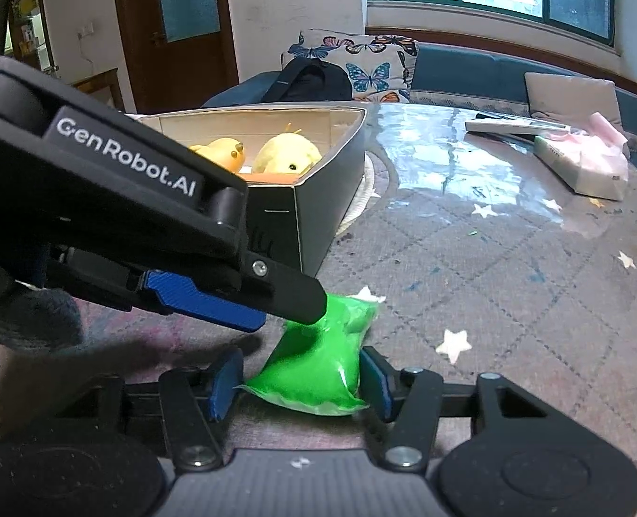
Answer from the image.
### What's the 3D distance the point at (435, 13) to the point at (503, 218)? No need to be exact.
93 inches

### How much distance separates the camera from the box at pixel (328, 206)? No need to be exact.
8 inches

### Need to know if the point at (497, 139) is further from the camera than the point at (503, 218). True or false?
true

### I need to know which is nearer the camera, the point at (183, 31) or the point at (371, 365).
the point at (371, 365)

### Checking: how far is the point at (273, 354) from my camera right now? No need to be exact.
6 inches

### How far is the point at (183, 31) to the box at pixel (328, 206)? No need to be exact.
104 inches

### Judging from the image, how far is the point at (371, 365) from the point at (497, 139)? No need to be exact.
18 inches

